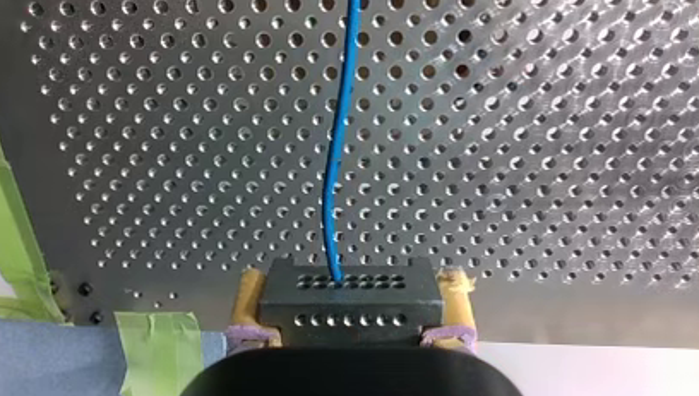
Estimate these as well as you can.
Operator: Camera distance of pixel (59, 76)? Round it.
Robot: 34 centimetres
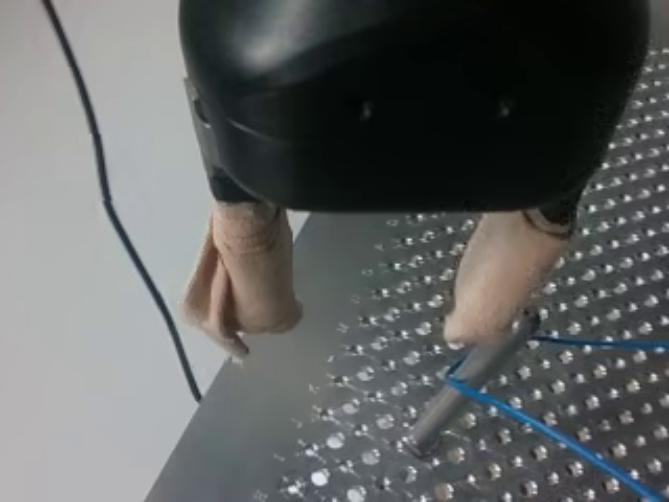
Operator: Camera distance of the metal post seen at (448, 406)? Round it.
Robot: 27 centimetres
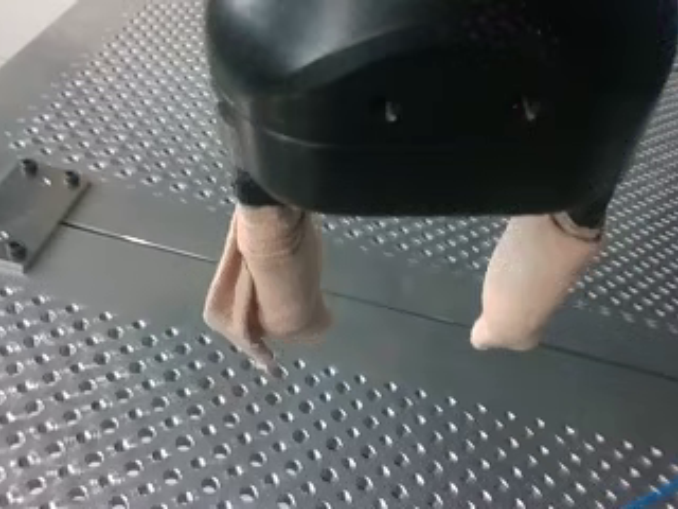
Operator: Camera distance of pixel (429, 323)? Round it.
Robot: 45 centimetres
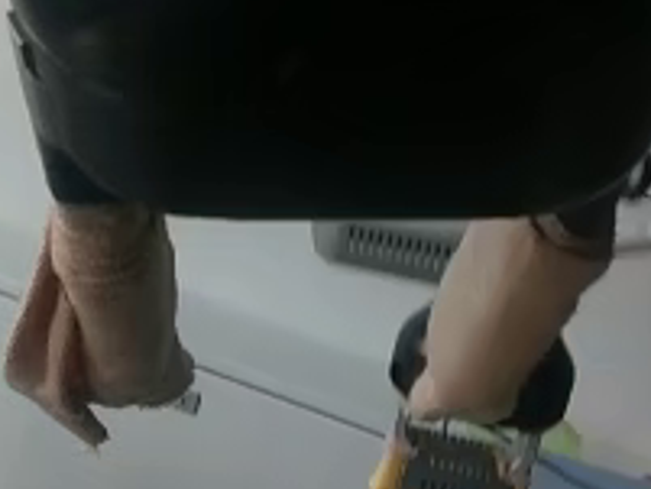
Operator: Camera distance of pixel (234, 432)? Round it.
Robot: 111 centimetres
